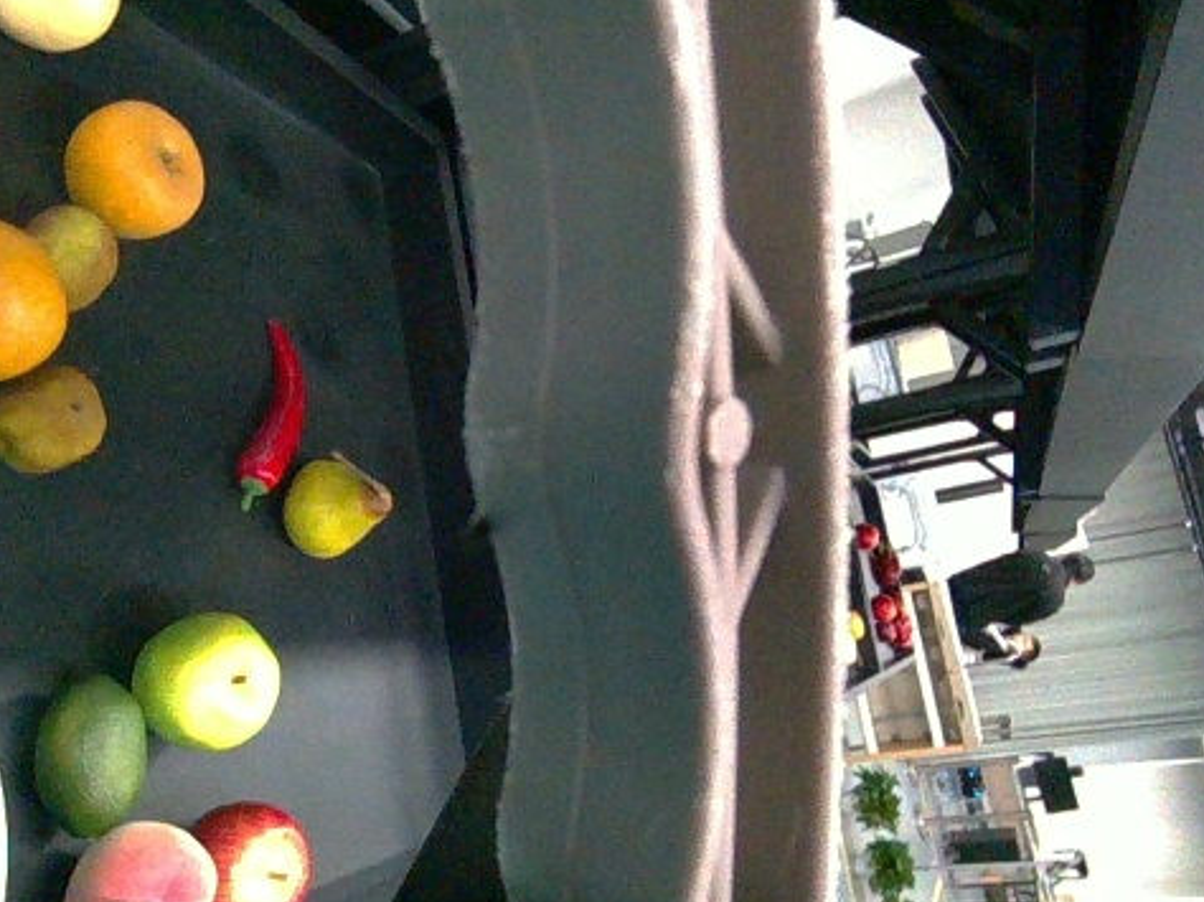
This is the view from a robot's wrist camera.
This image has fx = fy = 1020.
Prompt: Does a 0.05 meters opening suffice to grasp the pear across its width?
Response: No

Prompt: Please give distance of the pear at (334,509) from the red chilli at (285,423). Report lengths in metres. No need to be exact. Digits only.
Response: 0.07

